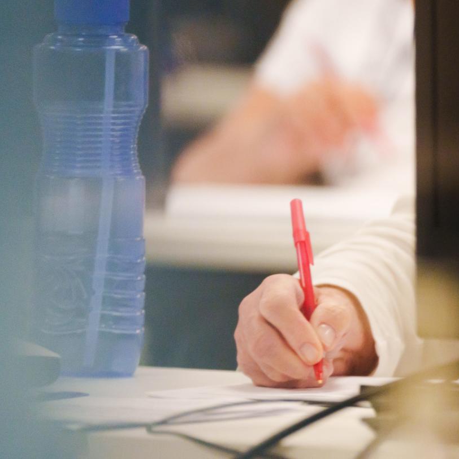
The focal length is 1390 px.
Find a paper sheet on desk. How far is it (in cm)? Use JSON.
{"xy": [316, 393], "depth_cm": 101.5}
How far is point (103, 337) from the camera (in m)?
1.140
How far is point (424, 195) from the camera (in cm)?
84.8
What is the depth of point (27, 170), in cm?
129.4
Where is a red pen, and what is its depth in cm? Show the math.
Pixel: (305, 266)
Edge pixels: (295, 199), (319, 382)
Size in pixels = √((319 − 295)² + (382 − 199)²) = 185 px
True size ≈ 14.2 cm
Distance = focal length × true size / size in pixels = 1390 × 14.2 / 185 = 106.7 cm
